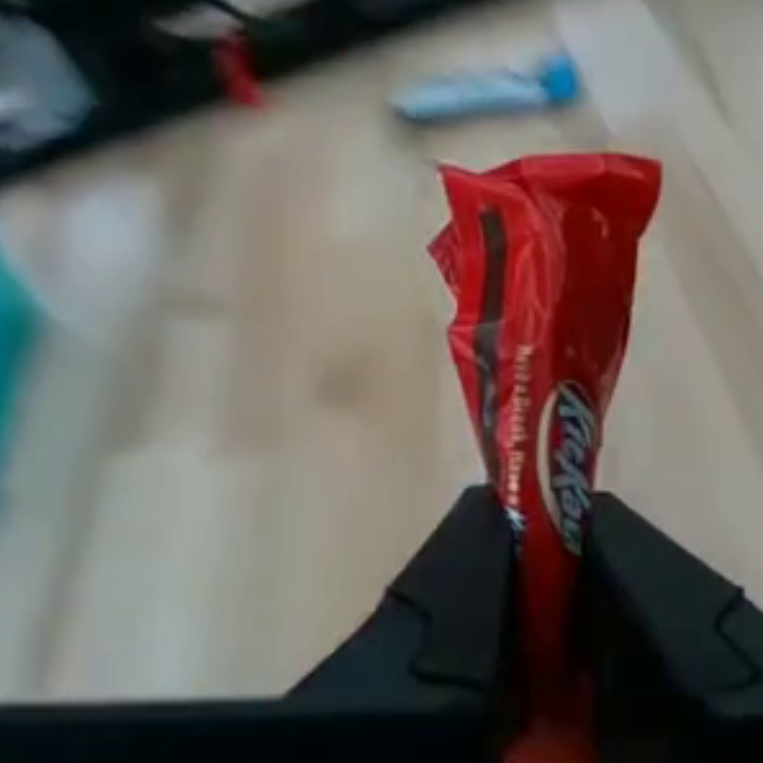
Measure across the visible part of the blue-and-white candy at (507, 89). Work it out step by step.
Actual span ≈ 8.9 cm
Edge pixels: (396, 114), (577, 74)
Span in the image = √((577 − 396)² + (114 − 74)²) = 185 px
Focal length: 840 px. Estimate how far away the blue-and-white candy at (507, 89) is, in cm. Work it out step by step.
Depth = focal length × actual span / span in the image = 840 × 8.9 / 185 = 40.4 cm
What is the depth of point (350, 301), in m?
0.333
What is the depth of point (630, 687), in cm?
7.9
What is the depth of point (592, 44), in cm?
41.3
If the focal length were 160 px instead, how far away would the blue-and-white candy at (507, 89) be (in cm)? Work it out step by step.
Depth = focal length × actual span / span in the image = 160 × 8.9 / 185 = 7.7 cm
